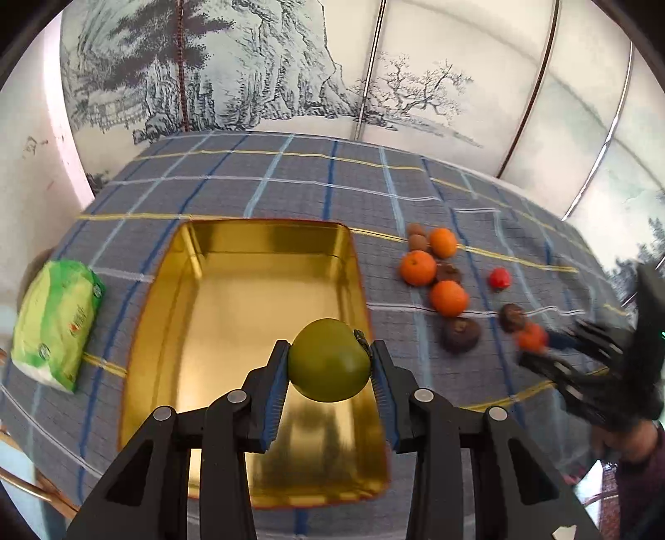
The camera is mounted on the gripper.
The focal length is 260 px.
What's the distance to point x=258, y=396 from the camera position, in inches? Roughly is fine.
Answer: Measured from the camera, point x=258, y=396 is 3 inches away.
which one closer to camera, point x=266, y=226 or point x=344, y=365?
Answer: Between point x=266, y=226 and point x=344, y=365, the one closer to the camera is point x=344, y=365.
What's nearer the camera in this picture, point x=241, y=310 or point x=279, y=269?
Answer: From the camera's viewpoint, the closer of point x=241, y=310 and point x=279, y=269 is point x=241, y=310.
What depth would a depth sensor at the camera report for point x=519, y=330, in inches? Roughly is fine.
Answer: The photo places point x=519, y=330 at a depth of 10 inches.
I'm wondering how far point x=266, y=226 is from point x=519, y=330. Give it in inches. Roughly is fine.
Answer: The distance separating point x=519, y=330 and point x=266, y=226 is roughly 12 inches.
